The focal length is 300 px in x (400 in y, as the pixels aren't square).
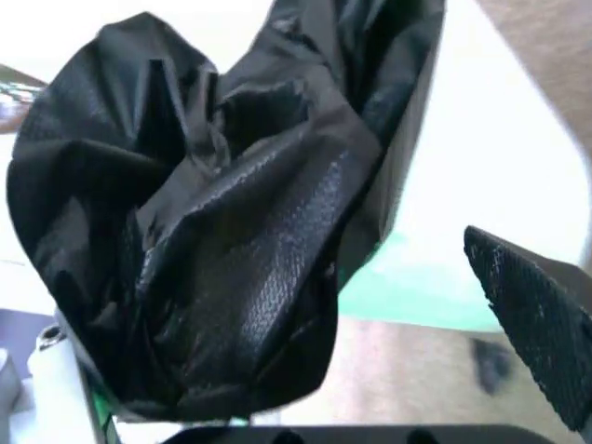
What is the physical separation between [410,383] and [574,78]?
1.110 ft

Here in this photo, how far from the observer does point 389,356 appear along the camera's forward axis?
472mm

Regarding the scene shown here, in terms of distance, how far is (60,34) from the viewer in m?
0.61

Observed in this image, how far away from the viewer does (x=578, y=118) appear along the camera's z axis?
1.030 feet

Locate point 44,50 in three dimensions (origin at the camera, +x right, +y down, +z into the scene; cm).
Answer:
(-54.3, -27.7, 63.2)

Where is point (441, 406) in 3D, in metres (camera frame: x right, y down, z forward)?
(0.187, 0.178, 0.382)

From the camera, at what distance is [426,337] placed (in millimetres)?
423

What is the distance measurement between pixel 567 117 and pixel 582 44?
0.210ft

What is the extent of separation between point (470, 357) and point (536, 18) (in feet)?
1.08

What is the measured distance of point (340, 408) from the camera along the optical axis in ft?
1.76

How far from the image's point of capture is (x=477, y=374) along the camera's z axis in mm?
353

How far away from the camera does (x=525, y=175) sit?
0.945ft

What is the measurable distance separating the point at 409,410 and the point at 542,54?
0.38 m

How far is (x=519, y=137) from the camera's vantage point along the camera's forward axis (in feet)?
0.96

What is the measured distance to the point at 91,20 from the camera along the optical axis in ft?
1.93

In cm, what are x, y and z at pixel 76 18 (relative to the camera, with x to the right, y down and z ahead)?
(-43.7, -30.4, 58.4)

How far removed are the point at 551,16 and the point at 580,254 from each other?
0.762ft
